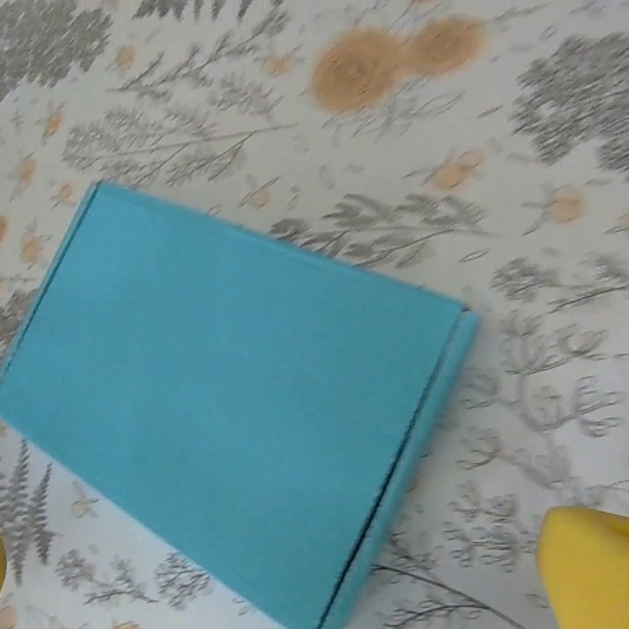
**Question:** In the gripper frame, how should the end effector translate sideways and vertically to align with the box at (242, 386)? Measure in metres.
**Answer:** left by 0.009, down by 0.042

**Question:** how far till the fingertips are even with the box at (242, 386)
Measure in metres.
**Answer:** 0.120

